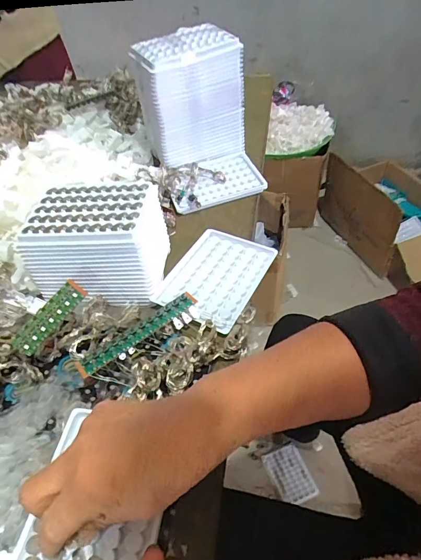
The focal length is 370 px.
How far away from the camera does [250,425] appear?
23.8cm

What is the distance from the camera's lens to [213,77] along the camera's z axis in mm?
495

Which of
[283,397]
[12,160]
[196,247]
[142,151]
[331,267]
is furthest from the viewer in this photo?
[331,267]

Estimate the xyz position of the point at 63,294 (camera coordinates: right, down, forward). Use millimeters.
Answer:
(-133, 13, 335)

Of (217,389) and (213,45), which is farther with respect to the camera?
(213,45)

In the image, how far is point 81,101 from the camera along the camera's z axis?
0.672 m

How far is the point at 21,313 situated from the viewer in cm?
39.4

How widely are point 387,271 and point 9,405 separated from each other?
3.997 ft

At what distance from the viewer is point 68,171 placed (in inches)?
19.19

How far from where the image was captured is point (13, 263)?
15.86 inches

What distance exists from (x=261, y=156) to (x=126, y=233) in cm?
40.1

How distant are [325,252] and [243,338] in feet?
3.790

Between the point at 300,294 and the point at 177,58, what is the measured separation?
0.956 m

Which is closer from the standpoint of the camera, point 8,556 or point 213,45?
point 8,556

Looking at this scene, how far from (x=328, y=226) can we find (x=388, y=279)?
31.6 centimetres

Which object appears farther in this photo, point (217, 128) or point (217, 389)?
point (217, 128)

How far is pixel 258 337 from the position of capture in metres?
1.168

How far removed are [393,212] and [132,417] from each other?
48.70 inches

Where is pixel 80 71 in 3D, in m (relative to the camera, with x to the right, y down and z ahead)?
(-0.534, -0.855, 1.519)

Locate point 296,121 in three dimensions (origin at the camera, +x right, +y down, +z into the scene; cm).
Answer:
(32.1, -59.1, 137.7)

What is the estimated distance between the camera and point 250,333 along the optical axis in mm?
1161

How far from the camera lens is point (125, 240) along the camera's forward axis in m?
0.350

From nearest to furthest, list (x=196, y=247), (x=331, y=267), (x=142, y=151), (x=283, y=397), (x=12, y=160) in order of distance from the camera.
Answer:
(x=283, y=397) → (x=196, y=247) → (x=12, y=160) → (x=142, y=151) → (x=331, y=267)
